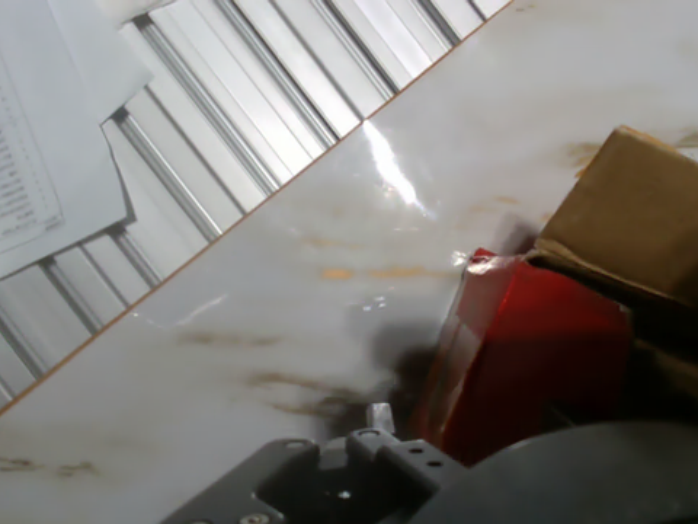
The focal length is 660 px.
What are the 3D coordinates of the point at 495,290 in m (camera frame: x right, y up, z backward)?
(0.058, -0.011, -0.260)

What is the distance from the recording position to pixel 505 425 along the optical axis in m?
0.242

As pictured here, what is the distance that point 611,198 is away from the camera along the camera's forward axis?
0.707 ft

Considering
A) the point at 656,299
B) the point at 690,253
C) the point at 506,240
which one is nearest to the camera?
the point at 690,253

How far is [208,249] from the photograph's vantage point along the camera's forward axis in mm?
392

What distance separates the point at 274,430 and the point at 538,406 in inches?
7.61

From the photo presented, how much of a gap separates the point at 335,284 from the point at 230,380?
84 mm

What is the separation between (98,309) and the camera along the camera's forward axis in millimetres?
398

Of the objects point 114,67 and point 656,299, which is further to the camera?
point 114,67

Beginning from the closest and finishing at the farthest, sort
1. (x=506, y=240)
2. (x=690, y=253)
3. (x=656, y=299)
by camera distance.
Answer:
1. (x=690, y=253)
2. (x=656, y=299)
3. (x=506, y=240)

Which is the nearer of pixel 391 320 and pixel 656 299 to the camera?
pixel 656 299

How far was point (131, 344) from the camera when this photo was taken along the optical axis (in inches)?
15.51

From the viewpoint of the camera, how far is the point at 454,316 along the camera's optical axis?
1.151 feet

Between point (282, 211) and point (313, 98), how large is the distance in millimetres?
69

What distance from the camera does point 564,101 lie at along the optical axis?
378 mm

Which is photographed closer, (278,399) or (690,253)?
(690,253)

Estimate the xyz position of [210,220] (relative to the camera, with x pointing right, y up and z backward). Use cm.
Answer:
(-8.3, 2.5, -39.3)

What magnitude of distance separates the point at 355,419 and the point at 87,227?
7.66 inches

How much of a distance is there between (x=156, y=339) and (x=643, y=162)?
0.290 meters

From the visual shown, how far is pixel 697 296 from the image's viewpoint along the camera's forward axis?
9.09 inches

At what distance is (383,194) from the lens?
38.5 cm

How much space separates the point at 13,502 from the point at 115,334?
11.9 centimetres

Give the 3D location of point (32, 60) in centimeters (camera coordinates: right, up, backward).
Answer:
(-18.7, 11.9, -39.3)
